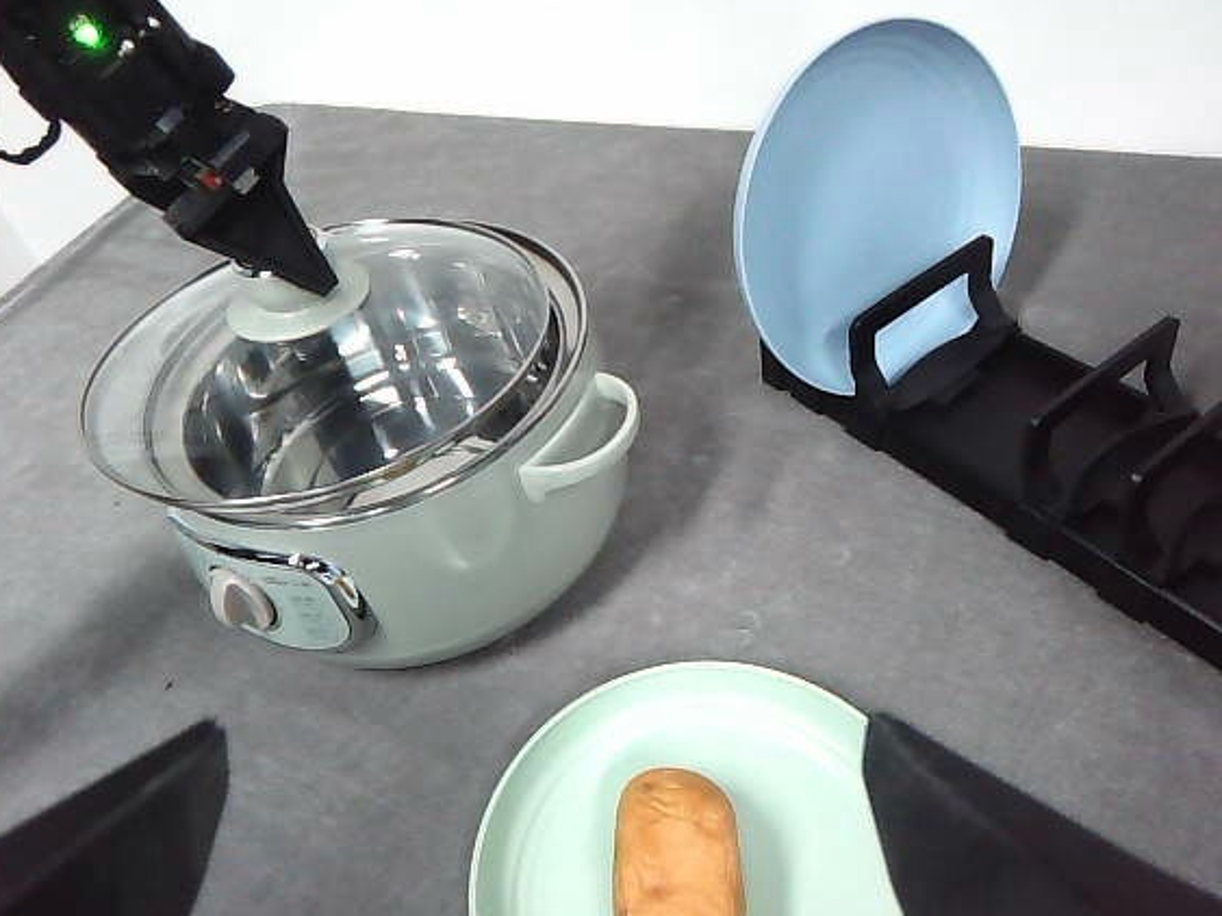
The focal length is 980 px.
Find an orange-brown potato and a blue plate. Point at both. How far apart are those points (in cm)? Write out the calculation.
Orange-brown potato: pixel (680, 880), depth ≈ 37.9 cm
Blue plate: pixel (882, 163), depth ≈ 55.9 cm
Gap in the image plane ≈ 36.7 cm
Depth gap = 55.9 − 37.9 = 18.0 cm
Total distance = √(gap in the image plane² + depth gap²) = √(36.7² + 18.0²) = 40.9 cm
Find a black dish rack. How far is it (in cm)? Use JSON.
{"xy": [1099, 472], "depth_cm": 50.3}
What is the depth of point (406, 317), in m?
0.591
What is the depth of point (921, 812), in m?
0.108
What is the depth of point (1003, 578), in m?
0.499
